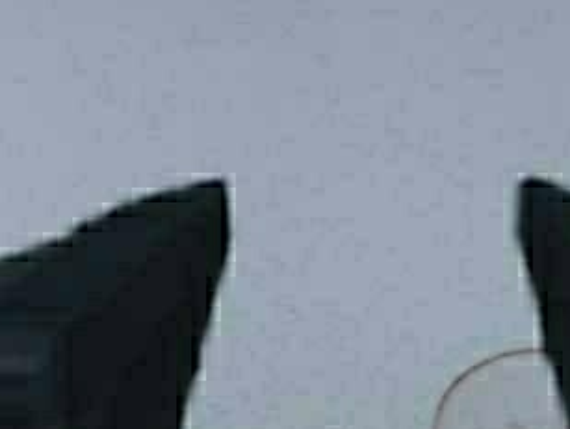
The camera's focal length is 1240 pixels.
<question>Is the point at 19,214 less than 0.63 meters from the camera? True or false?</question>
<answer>false</answer>
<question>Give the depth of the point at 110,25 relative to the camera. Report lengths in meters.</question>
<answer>Looks like 1.050 meters.</answer>
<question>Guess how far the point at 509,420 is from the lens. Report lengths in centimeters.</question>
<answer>I'd estimate 34.0 centimeters.</answer>
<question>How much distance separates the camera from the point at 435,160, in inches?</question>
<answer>Roughly 32.4 inches.</answer>
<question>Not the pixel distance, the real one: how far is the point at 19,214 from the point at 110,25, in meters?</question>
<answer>~0.275 meters</answer>
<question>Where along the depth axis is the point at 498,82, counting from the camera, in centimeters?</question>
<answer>89.7 centimeters, roughly.</answer>
